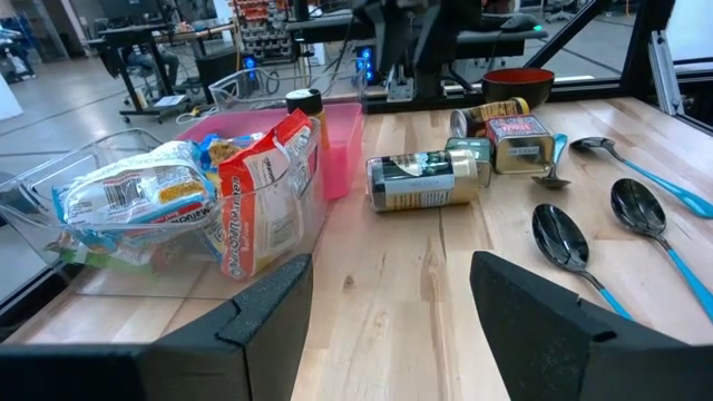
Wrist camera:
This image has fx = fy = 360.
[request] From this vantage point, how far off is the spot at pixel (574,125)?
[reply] 55.4 centimetres
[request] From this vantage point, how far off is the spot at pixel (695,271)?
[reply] 28.2 centimetres
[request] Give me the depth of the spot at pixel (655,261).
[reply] 29.4 centimetres
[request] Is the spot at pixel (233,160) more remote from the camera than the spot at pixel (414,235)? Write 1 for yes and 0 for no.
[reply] 0
